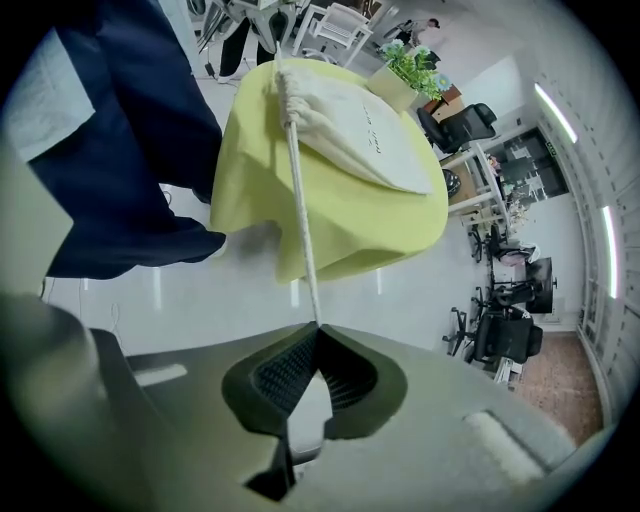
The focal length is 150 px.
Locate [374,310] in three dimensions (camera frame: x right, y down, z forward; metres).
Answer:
(0.393, 0.441, 0.998)

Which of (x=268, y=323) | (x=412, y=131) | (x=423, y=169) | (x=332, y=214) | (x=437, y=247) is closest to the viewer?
(x=332, y=214)

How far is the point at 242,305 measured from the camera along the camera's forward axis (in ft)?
2.206

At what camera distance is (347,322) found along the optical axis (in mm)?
901

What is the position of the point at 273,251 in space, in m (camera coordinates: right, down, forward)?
(-0.240, 0.014, 0.770)

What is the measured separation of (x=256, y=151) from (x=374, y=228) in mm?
159

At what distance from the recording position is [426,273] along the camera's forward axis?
1301 millimetres

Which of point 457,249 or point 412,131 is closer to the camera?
point 412,131

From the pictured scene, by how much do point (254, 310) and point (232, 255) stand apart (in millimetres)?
295

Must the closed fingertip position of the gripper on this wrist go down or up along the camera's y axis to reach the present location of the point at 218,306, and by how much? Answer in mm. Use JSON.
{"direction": "down", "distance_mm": 227}

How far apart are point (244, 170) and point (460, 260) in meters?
2.676

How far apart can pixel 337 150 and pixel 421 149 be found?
0.995ft

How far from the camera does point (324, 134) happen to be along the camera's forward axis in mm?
144

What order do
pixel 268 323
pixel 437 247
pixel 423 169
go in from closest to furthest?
pixel 423 169
pixel 268 323
pixel 437 247

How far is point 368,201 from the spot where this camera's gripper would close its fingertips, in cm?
15.1

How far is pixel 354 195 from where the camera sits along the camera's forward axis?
0.567ft

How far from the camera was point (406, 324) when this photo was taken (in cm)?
111.1

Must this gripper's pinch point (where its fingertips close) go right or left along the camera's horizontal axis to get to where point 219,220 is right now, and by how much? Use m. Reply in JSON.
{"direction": "left", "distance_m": 0.201}

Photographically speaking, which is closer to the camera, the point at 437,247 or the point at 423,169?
the point at 423,169

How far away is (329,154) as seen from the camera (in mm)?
159

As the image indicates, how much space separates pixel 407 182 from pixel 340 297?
0.808 m

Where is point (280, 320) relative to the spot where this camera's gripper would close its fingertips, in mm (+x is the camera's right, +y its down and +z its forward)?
(-196, 322, 626)

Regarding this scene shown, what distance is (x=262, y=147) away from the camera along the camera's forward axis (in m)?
0.135

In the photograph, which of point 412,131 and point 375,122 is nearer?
point 375,122

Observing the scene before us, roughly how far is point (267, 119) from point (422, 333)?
1.779 metres

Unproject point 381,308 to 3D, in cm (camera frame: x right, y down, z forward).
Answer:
(45.7, 44.1, 102.4)

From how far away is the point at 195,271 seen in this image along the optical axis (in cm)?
60.5
